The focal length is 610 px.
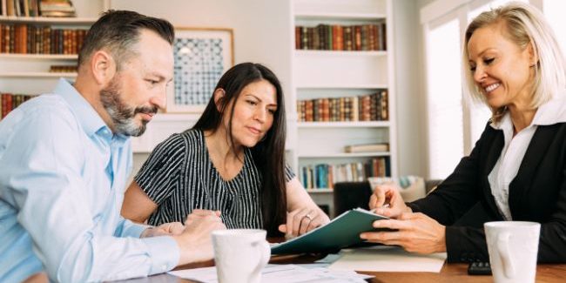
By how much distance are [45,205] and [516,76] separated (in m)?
1.19

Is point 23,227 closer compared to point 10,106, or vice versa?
point 23,227

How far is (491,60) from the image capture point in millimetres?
1642

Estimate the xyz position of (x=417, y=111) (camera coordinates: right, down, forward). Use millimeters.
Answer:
(1314, -298, 5953)

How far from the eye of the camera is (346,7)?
5910 mm

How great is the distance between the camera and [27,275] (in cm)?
114

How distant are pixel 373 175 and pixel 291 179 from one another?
3.69 m

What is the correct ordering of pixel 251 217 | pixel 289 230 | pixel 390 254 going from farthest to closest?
pixel 251 217 > pixel 289 230 > pixel 390 254

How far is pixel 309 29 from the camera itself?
569cm

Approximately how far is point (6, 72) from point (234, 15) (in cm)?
204

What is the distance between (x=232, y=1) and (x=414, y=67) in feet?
6.12

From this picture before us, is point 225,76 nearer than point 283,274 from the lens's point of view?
No

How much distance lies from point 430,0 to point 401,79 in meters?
0.79

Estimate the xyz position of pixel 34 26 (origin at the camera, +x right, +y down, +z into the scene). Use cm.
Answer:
(-219, -101, 536)

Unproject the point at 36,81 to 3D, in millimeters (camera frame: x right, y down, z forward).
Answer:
(-2168, -528, 5352)

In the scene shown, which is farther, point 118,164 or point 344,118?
point 344,118

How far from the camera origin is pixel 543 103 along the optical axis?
1.56 m

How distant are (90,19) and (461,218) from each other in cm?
425

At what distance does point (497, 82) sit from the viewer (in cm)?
163

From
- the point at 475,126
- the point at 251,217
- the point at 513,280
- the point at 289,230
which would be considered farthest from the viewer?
the point at 475,126

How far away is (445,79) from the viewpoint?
17.7ft

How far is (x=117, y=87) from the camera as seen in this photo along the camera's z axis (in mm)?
1364

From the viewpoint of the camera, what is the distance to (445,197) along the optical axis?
179 cm
